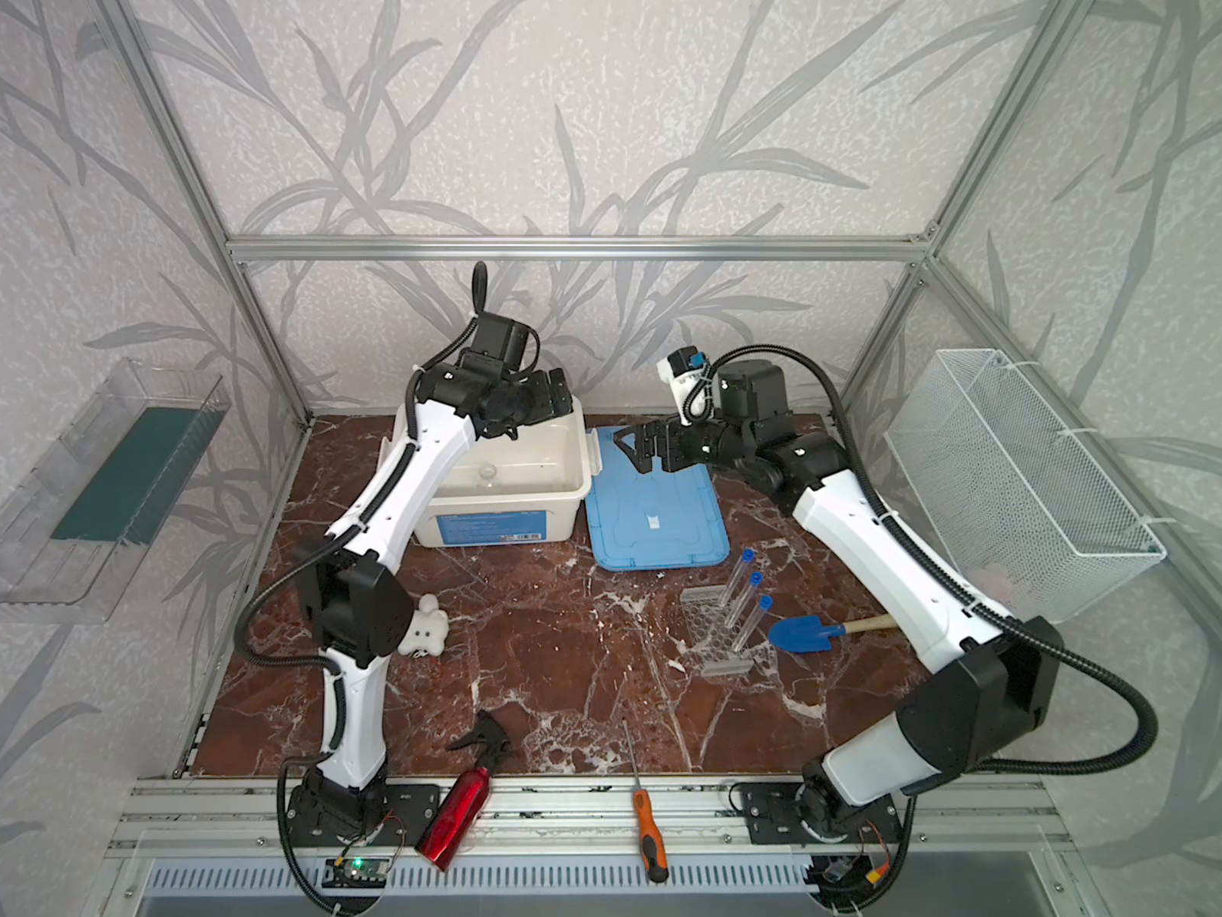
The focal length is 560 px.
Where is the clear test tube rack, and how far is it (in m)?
(708, 638), 0.912 m
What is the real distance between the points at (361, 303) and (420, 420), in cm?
59.0
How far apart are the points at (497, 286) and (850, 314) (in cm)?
68.8
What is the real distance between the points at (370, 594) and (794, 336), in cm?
99.8
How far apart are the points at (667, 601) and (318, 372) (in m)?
0.84
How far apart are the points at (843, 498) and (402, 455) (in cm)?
42.0
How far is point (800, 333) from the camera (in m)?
1.14
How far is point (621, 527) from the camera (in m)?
1.05
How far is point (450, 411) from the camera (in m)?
0.59
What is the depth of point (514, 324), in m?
0.67
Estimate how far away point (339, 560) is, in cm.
55.4
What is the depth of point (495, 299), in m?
1.07
